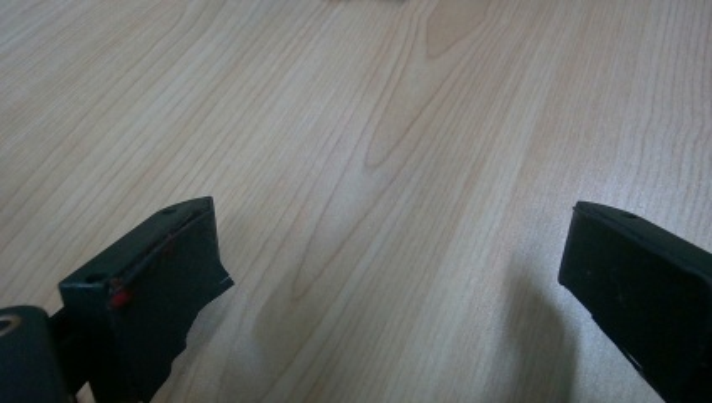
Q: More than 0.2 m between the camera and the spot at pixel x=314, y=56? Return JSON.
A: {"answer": false}
